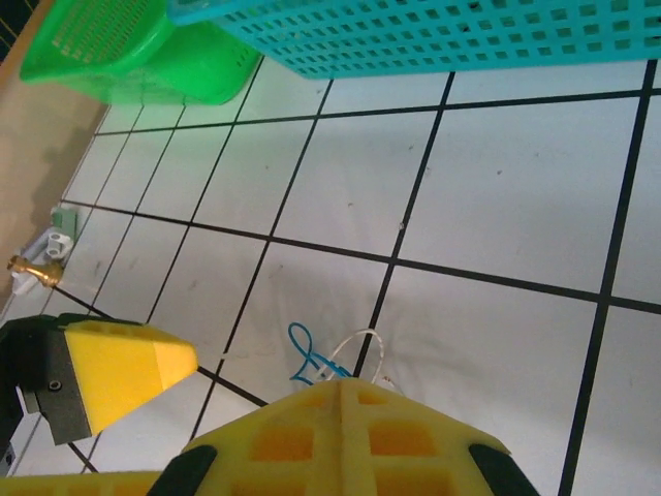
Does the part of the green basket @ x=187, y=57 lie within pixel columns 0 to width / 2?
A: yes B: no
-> A
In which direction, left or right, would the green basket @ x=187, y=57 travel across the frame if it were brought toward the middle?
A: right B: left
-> A
